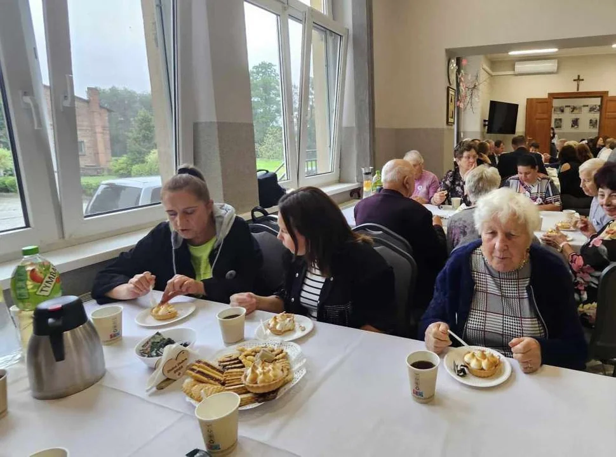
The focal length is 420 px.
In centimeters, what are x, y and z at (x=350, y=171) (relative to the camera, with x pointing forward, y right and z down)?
(477, 48, -65)

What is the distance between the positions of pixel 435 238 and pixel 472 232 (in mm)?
226

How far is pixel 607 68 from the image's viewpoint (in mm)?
9328

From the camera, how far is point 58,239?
2070 millimetres

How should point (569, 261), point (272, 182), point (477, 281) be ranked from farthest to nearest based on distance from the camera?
point (272, 182), point (569, 261), point (477, 281)

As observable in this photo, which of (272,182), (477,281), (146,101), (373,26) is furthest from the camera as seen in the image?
(373,26)

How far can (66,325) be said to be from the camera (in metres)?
1.06

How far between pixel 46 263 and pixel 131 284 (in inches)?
12.2

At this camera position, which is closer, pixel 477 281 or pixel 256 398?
pixel 256 398

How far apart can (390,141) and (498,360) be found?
4.49 meters

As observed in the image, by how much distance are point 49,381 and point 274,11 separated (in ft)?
10.8

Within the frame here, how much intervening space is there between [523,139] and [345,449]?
6585 millimetres

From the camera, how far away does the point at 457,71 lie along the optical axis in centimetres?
596

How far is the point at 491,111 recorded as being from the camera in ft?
31.3

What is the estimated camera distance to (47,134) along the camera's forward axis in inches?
77.6

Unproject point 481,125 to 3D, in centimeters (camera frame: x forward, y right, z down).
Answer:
(938, 388, -231)

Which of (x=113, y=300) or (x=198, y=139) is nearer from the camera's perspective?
(x=113, y=300)

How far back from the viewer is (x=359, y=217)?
2594 mm

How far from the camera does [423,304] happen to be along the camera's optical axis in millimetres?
2357

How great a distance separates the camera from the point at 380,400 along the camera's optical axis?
3.17 ft

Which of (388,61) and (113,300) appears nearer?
(113,300)

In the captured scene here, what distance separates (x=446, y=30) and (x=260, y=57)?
105 inches

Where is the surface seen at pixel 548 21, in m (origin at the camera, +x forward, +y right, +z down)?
(4.47, 2.57, -2.22)
